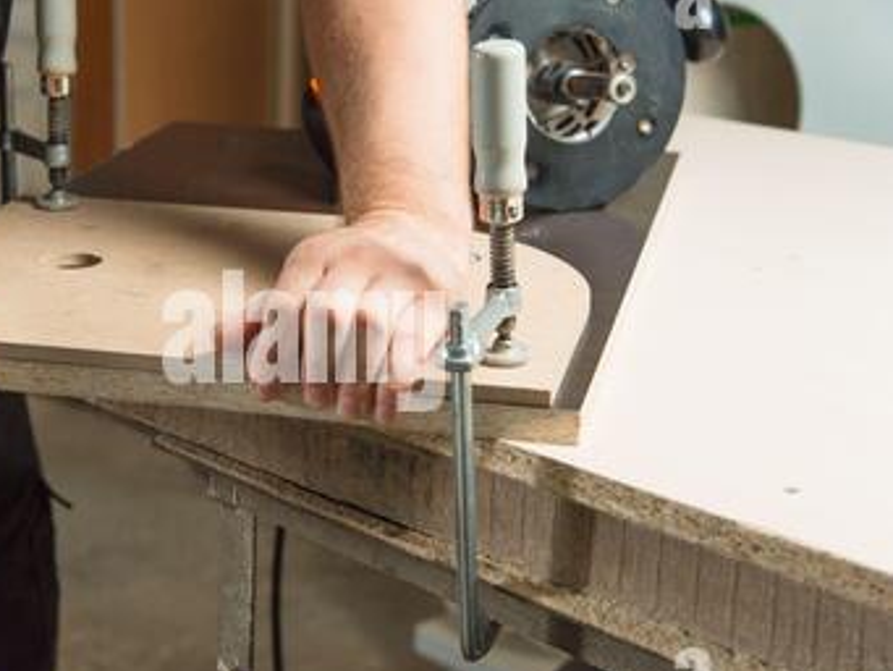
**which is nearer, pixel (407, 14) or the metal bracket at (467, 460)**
metal bracket at (467, 460)

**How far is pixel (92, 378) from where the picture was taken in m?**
1.63

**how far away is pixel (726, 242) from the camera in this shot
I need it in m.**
1.90

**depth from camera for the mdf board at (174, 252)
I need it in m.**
1.78

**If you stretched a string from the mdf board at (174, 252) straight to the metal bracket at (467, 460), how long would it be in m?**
0.35

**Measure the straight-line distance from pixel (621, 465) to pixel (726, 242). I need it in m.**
0.42

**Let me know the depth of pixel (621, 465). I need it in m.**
1.53

